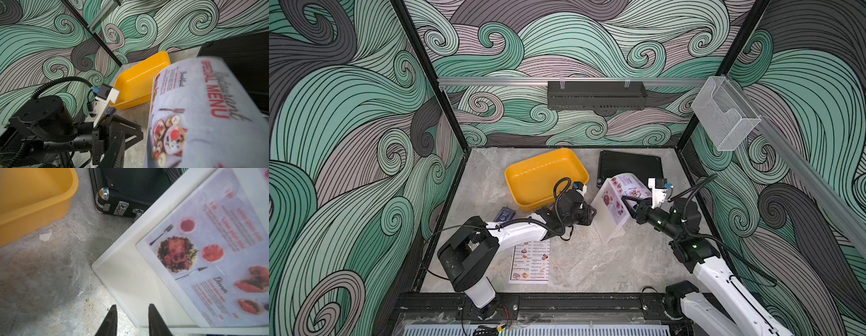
Q: how much distance between gripper fingers and the curled pink menu at pixel x=203, y=113
Report lengths in cm. Use a full sentence.
A: Right now, the curled pink menu at pixel x=203, y=113 is 6.3 centimeters from the gripper tips.
